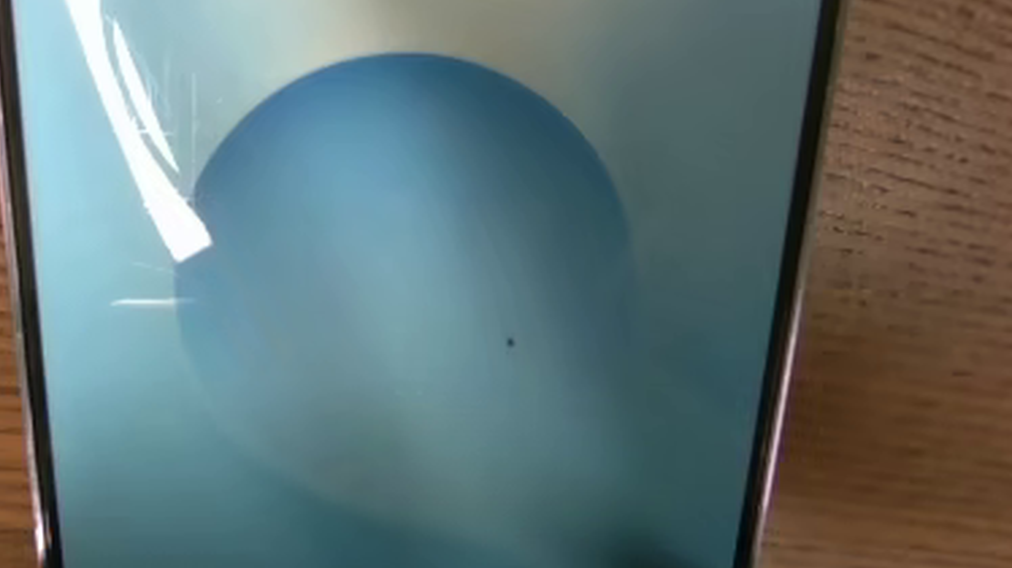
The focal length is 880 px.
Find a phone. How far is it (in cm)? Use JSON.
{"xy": [409, 90], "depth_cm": 7.1}
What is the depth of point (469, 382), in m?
0.08
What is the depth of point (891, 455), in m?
0.14
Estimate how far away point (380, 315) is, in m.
0.08
